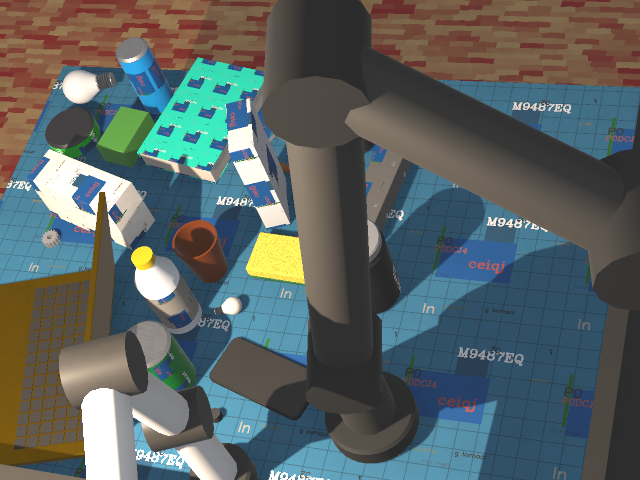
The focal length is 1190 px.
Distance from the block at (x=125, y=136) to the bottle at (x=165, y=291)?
0.37 meters.
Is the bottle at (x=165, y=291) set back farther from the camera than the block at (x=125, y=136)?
No.
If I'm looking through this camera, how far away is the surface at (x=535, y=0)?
3.05 meters.
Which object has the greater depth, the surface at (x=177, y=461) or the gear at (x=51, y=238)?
The gear at (x=51, y=238).
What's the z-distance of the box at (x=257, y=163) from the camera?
1.64 meters.
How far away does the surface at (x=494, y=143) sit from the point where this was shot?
0.94 meters.
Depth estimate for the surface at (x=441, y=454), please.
1.51 meters.
